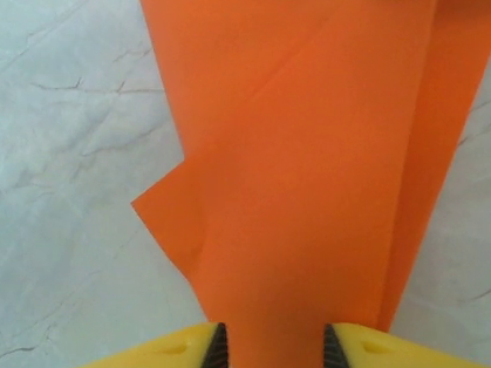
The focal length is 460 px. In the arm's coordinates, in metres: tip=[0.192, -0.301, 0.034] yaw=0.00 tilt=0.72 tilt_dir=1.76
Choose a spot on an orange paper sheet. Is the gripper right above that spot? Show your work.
Orange paper sheet: at (292, 60)
Going straight down, the gripper lands at: (287, 338)
Gap right in the picture ≈ 0.004 m
Gap up in the picture ≈ 0.070 m
Picture right, in the arm's axes = (cos(yaw), sin(yaw)) = (cos(0.00), sin(0.00)) = (1.000, 0.000)
Picture up, in the arm's axes = (-sin(yaw), cos(yaw)) = (0.000, 1.000)
Move = gap right * picture right + gap up * picture up = 0.004 * (1.000, 0.000) + 0.070 * (0.000, 1.000) = (0.004, 0.070) m
Target = tip + move = (0.192, -0.301) + (0.004, 0.070) = (0.196, -0.231) m
Length of the move = sqrt(0.004^2 + 0.070^2) = 0.070 m
Lined up (within 0.02 m)? 0.070 >= 0.02, so no
